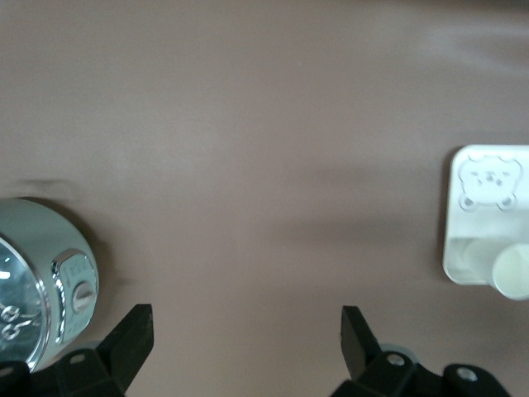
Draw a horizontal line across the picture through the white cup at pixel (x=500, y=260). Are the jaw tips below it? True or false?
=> True
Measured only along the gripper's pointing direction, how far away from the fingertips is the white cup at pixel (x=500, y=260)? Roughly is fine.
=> Approx. 11 inches
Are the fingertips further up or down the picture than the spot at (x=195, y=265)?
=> Down
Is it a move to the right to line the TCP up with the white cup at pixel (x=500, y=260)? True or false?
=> True
